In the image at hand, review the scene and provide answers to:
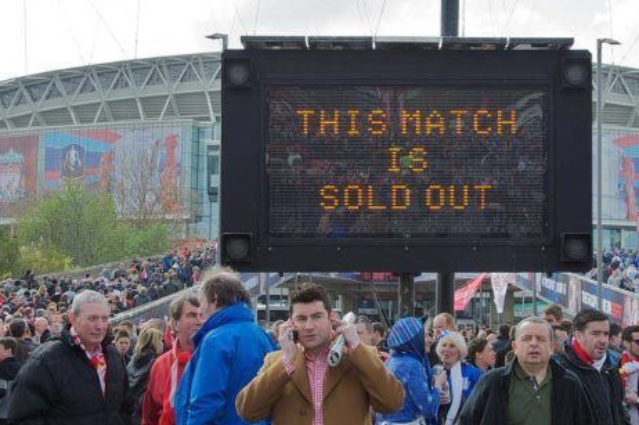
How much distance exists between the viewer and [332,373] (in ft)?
18.6

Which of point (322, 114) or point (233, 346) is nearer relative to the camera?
point (233, 346)

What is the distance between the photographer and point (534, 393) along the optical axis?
681 centimetres

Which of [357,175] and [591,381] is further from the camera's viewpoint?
[357,175]

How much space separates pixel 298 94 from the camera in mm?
11486

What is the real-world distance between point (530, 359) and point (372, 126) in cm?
503

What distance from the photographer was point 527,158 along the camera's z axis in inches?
447

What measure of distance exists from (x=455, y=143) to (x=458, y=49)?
36.3 inches

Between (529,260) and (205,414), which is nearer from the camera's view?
(205,414)

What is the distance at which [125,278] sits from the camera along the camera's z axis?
4541cm

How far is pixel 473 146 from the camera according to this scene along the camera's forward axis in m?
11.4

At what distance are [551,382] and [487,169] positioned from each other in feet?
15.6

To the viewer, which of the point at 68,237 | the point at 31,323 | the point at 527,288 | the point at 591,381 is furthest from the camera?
the point at 68,237

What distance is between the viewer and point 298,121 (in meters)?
11.5

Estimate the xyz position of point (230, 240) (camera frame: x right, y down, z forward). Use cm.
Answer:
(-83, 26, 1135)

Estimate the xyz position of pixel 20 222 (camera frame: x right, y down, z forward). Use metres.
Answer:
(-18.83, 0.57, 77.28)

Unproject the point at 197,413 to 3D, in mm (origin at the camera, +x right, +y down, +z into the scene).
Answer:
(-601, 989, 6051)

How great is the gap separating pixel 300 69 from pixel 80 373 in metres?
5.21

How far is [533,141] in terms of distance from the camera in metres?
11.4

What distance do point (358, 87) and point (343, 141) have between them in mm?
539

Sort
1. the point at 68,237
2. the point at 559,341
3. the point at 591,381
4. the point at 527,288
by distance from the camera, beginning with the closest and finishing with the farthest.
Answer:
the point at 591,381 < the point at 559,341 < the point at 527,288 < the point at 68,237

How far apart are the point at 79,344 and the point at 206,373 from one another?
1246 millimetres

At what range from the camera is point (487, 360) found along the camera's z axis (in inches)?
436
